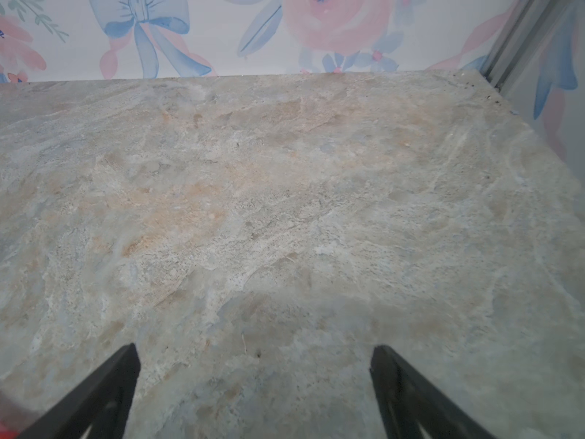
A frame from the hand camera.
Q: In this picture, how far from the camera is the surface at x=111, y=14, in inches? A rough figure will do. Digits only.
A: 13
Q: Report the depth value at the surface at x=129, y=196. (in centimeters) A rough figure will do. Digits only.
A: 22
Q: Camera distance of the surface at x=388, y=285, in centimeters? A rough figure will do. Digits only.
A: 19
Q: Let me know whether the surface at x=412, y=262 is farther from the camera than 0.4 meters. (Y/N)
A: N
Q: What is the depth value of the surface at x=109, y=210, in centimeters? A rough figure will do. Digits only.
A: 21
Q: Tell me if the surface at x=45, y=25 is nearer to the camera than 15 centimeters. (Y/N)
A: N
